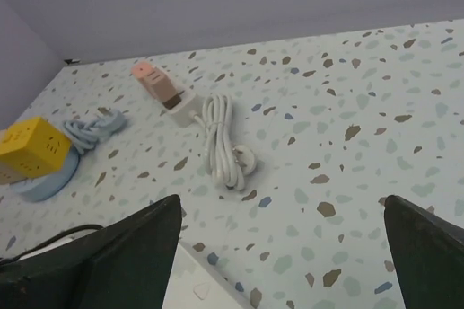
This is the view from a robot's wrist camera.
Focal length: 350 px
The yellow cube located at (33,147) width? 88 mm
